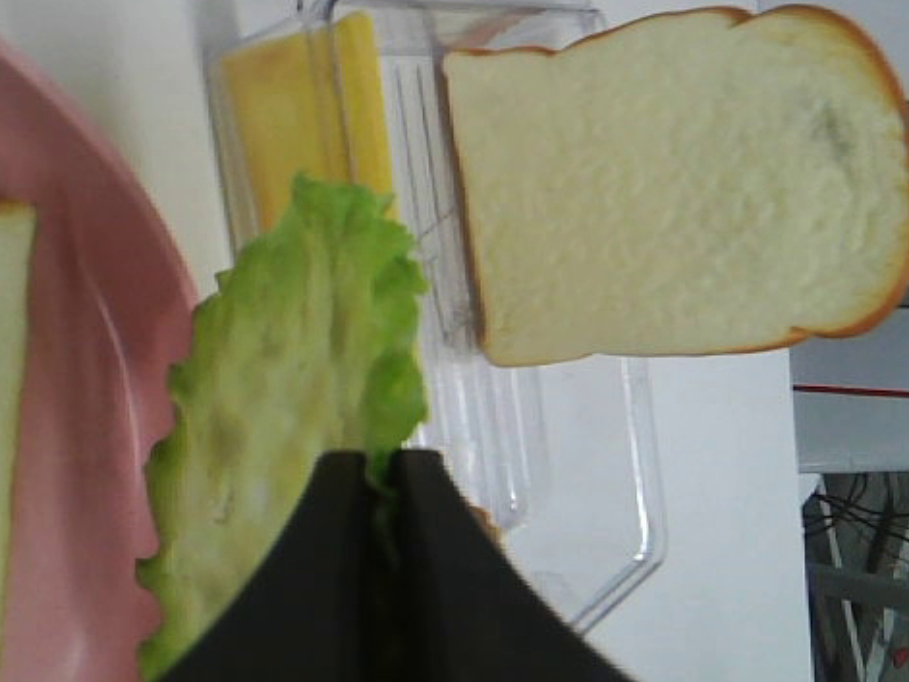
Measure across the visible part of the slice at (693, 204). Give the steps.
Actual size ≈ 10.0 cm
Opposite edges: (667, 16), (714, 353)
Apparent size = √((714 - 667)² + (353 - 16)²) = 340 px
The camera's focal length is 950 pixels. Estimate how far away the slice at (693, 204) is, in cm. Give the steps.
Distance = focal length × actual size / apparent size = 950 × 10.0 / 340 = 27.9 cm
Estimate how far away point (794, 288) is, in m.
0.27
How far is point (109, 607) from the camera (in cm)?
21.0
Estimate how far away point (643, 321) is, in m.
0.29
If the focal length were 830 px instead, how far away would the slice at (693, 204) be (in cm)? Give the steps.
Distance = focal length × actual size / apparent size = 830 × 10.0 / 340 = 24.4 cm
